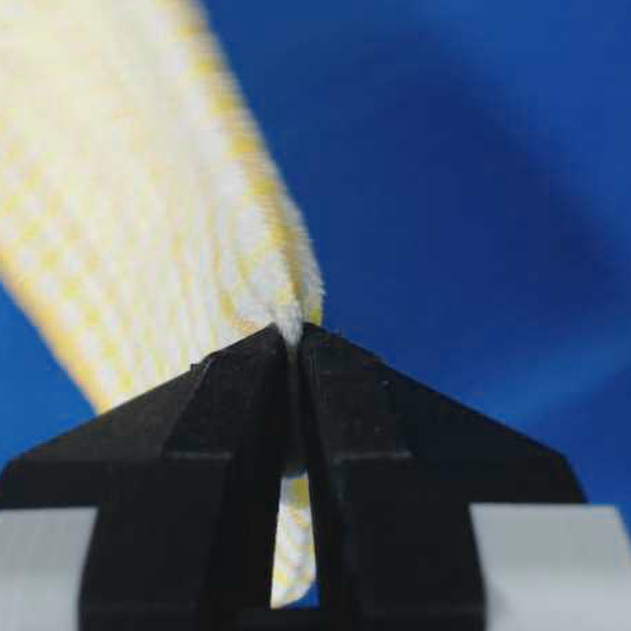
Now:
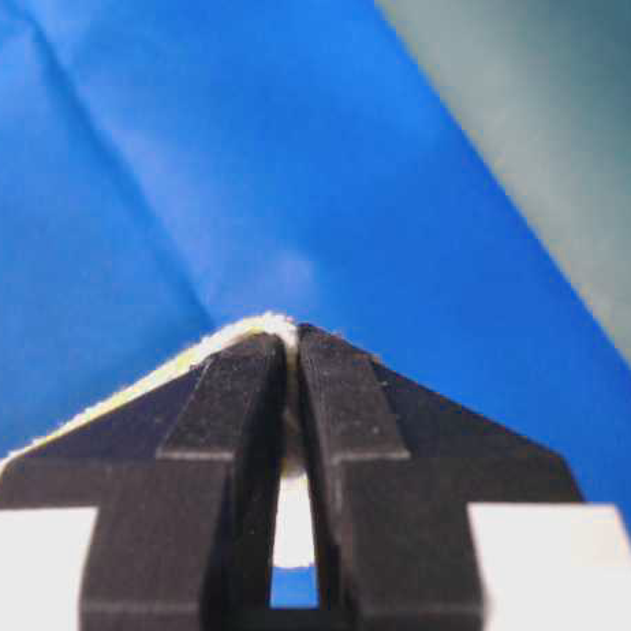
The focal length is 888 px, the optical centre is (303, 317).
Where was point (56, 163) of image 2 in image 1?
out of view
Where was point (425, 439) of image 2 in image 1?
on the gripper
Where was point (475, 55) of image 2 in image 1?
out of view
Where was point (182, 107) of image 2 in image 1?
out of view
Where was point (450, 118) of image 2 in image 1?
out of view
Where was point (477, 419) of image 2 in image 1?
on the gripper
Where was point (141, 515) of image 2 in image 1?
on the gripper
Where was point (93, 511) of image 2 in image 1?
on the gripper
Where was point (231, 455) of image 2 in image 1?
on the gripper
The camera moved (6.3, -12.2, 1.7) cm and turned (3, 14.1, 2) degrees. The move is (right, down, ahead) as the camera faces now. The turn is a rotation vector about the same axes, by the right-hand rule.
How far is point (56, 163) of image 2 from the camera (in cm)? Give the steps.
Same point in image 1: out of view, so can't triangulate
Depth ≈ 35.2 cm
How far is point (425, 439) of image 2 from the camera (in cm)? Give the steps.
Same point in image 1: it moves with the camera, so can't triangulate
Depth ≈ 9.4 cm
